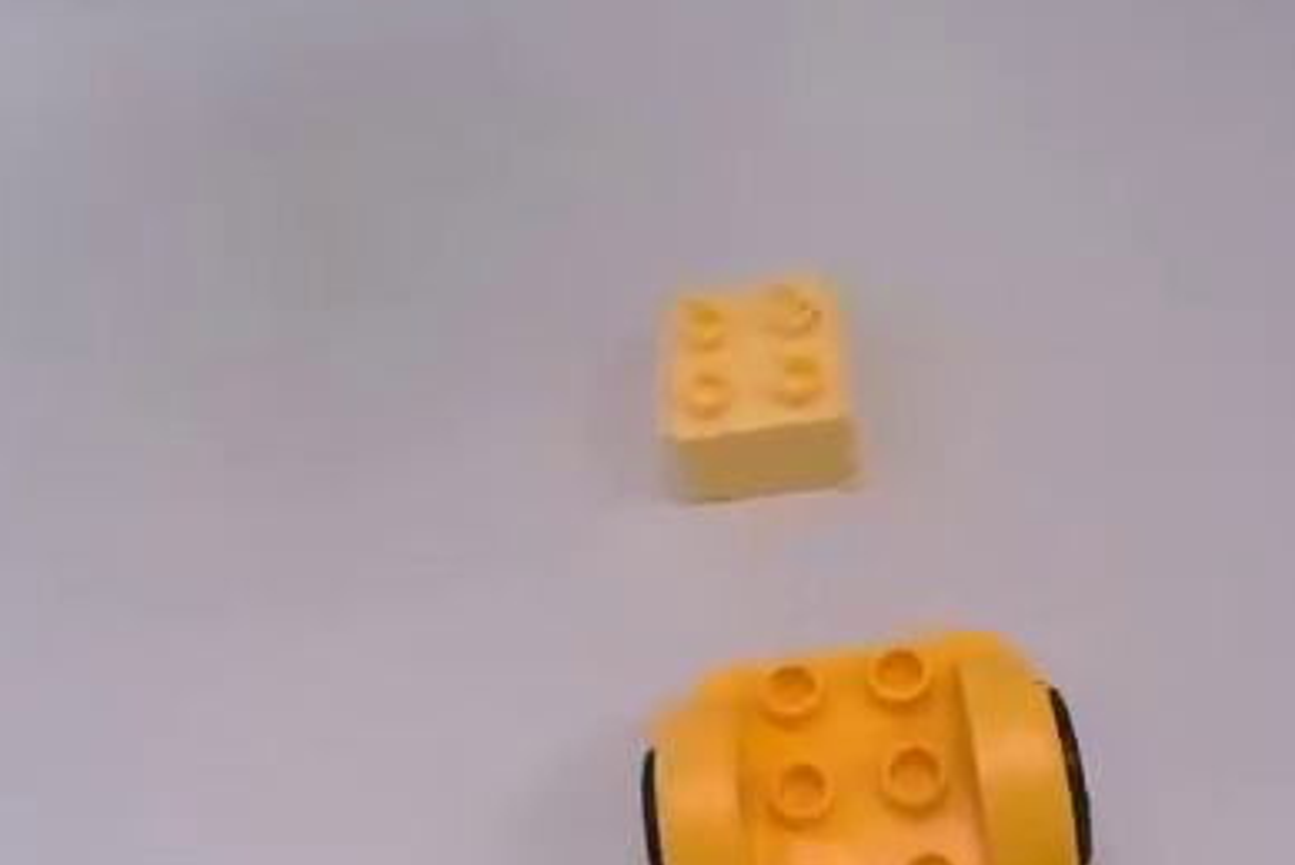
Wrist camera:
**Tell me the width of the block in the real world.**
The block: about 3.3 cm.

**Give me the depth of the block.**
About 22.9 cm from the camera.

